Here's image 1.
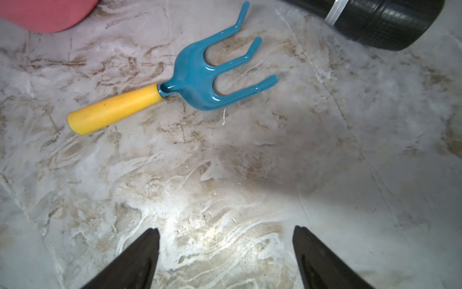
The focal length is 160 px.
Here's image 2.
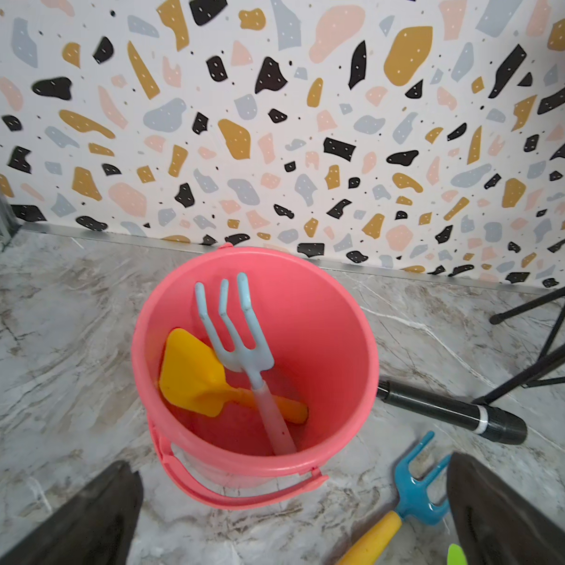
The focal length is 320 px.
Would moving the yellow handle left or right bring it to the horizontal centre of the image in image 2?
Left.
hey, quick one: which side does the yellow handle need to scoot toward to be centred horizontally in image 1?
Right.
